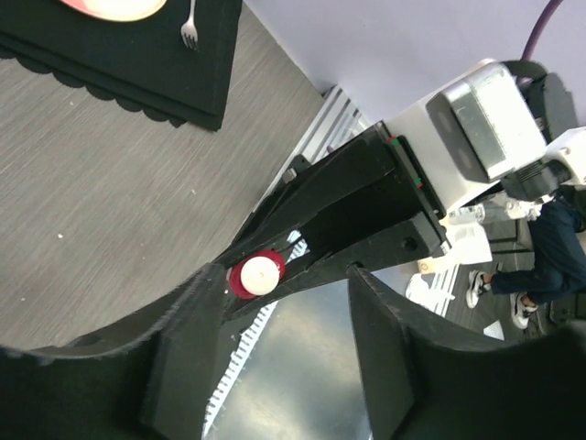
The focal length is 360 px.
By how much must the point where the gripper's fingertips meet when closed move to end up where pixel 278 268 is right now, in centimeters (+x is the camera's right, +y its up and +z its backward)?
(-0.5, -0.7, -4.6)

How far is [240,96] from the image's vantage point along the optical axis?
62.4cm

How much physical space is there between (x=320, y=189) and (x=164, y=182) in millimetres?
393

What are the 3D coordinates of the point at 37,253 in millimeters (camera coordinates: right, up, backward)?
(-303, -37, -419)

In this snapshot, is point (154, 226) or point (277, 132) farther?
point (277, 132)

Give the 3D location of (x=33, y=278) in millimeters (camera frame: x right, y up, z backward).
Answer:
(-303, -66, -414)

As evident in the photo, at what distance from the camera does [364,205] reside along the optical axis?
0.653 ft

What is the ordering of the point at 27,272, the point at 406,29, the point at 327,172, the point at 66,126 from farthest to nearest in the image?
1. the point at 406,29
2. the point at 66,126
3. the point at 27,272
4. the point at 327,172

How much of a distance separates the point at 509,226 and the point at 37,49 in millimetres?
2758

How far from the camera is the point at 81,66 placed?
46.8cm

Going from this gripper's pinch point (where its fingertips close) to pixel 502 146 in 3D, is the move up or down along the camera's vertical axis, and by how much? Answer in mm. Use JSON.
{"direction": "up", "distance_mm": 47}

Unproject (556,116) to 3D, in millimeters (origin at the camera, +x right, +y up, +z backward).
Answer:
(142, 57, -192)

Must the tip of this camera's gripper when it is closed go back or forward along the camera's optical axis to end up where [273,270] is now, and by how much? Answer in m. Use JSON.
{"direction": "forward", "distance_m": 0.037}

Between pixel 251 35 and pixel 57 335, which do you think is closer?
pixel 57 335

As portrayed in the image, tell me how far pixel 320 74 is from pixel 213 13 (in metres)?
0.253

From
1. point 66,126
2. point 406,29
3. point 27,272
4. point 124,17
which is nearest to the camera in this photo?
point 27,272

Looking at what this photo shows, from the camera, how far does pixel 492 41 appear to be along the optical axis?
0.578 m

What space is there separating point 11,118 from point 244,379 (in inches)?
18.55

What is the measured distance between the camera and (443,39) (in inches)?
23.98

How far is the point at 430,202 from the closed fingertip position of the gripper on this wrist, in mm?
90

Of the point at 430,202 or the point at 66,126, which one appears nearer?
the point at 430,202

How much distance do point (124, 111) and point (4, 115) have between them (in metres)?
0.135

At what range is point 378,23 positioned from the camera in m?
0.637

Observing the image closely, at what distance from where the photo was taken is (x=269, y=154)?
648mm

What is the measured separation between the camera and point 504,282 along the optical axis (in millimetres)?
2358

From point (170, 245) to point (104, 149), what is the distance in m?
0.156

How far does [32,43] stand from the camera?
1.428ft
